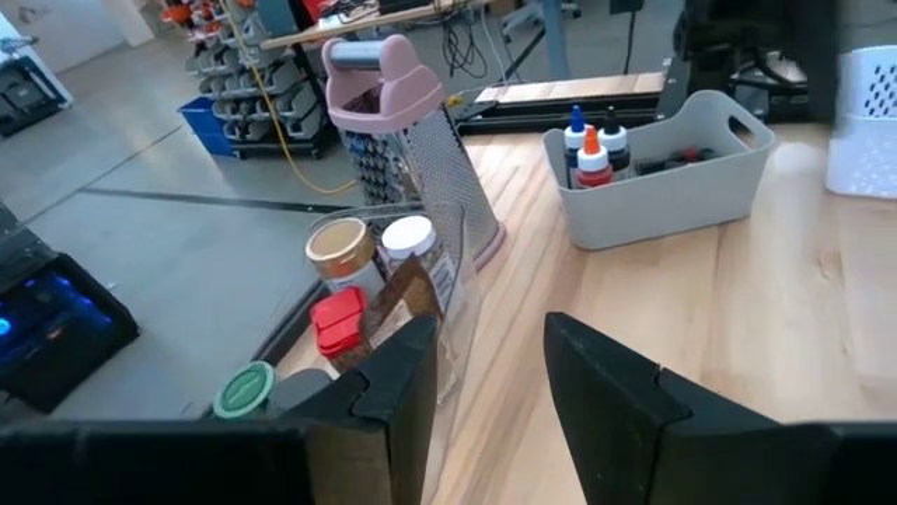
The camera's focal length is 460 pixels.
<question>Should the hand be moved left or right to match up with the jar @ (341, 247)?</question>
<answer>Left</answer>
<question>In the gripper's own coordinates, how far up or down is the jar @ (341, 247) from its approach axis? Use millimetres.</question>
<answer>73 mm down</answer>
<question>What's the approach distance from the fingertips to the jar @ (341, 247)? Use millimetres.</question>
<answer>~280 mm</answer>
